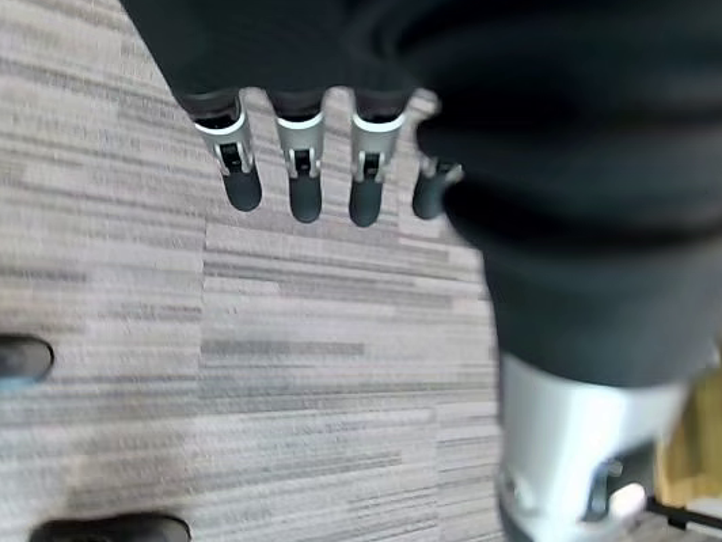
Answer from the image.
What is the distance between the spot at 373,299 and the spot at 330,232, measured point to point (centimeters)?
13.2 cm
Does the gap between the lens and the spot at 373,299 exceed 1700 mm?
no
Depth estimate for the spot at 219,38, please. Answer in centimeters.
7.4 cm
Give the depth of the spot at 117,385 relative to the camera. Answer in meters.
0.512 m
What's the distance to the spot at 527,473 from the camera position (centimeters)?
9.8 cm
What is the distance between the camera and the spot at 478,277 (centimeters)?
82.1 cm
